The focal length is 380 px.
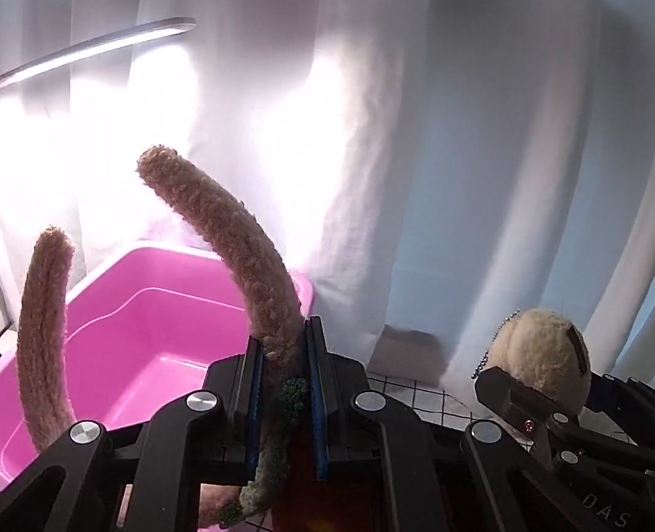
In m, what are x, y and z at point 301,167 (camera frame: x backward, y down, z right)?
(-0.394, -0.105, -0.027)

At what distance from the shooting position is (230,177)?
1.491 feet

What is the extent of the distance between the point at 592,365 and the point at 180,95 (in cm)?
57.4

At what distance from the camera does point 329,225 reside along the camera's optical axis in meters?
0.388

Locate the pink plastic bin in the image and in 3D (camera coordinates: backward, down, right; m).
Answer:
(137, 346), at (-0.469, 0.116, -0.259)

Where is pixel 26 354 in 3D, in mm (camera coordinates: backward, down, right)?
(-79, 27, -82)

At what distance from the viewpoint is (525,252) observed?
0.368 metres

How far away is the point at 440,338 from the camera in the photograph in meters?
0.523

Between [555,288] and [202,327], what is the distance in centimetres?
48.9

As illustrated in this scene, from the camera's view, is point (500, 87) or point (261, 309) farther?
point (500, 87)

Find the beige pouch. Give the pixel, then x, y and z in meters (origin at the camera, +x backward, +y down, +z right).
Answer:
[541,354], at (-0.146, 0.040, 0.096)

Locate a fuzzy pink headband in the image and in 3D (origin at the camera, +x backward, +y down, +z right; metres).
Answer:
(223, 240), at (-0.100, -0.007, -0.028)

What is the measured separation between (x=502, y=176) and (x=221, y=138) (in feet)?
1.064

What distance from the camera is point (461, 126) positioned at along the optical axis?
393 millimetres

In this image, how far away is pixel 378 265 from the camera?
40.4 cm

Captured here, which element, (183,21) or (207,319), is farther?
(207,319)

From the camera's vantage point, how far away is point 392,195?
358mm

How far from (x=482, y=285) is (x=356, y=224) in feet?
0.582

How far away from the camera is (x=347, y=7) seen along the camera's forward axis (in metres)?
0.277

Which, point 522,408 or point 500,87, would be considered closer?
point 522,408
